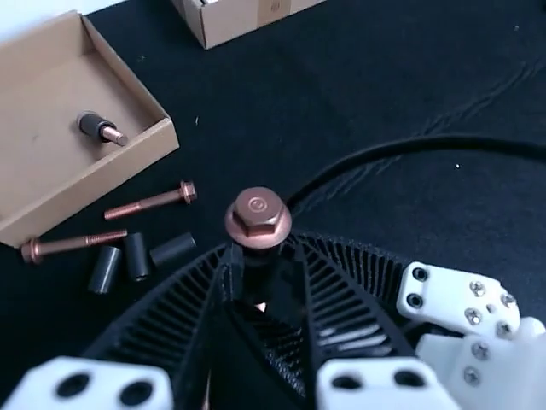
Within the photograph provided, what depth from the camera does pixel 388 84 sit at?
33.2 cm

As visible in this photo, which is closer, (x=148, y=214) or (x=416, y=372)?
(x=416, y=372)

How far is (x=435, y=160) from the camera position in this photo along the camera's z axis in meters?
0.309

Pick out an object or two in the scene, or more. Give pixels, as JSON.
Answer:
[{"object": "black cable", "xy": [409, 149]}, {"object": "copper-headed bolt", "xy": [258, 216]}]

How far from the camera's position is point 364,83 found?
33.0 centimetres

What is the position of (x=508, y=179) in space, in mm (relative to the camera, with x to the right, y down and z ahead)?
(191, -16, 307)

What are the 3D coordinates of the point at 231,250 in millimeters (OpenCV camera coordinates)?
(-11, 16, 126)

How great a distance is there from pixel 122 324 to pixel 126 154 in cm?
19.2

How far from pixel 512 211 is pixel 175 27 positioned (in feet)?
1.023

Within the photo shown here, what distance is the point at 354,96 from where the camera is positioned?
32.4 centimetres

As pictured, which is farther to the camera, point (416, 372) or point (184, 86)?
point (184, 86)

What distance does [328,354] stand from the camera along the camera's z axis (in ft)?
0.276

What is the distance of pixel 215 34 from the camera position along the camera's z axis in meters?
0.322

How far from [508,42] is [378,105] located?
0.152 meters

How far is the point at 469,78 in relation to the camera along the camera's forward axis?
341 mm

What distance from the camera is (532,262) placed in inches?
11.08

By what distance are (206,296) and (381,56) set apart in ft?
1.001
